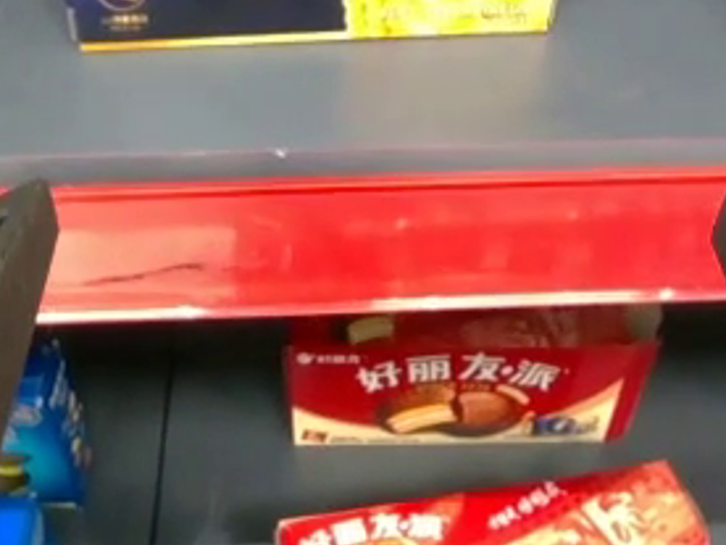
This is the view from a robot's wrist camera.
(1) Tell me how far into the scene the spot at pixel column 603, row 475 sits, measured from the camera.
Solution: 23.4in
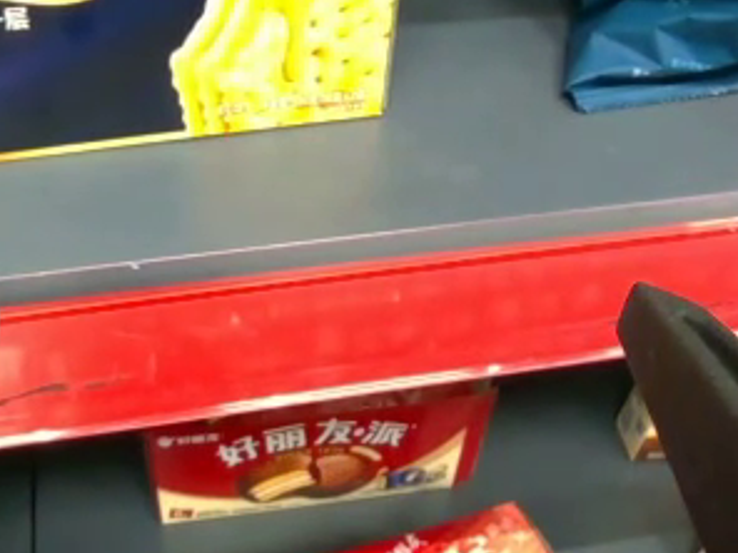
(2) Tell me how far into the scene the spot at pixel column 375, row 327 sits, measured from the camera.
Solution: 11.0in
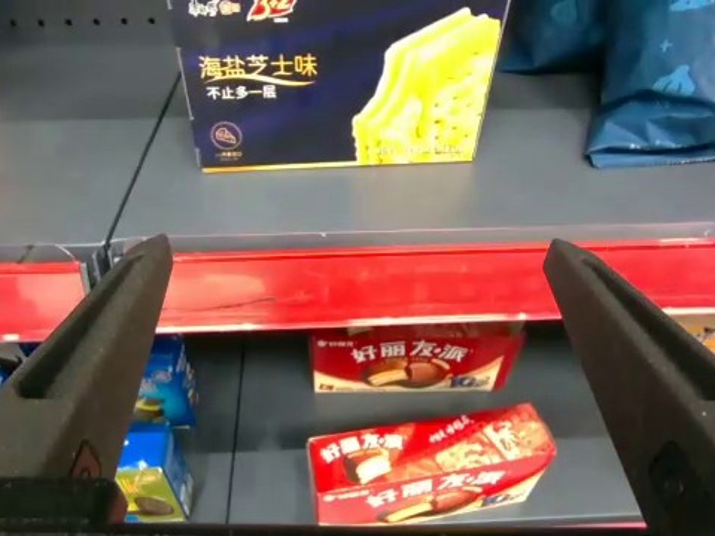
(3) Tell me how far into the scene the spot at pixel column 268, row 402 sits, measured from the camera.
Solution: 27.6in
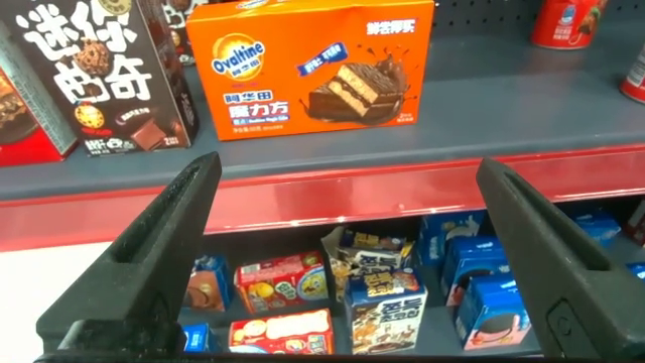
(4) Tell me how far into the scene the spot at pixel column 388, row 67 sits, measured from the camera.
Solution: 9.9in
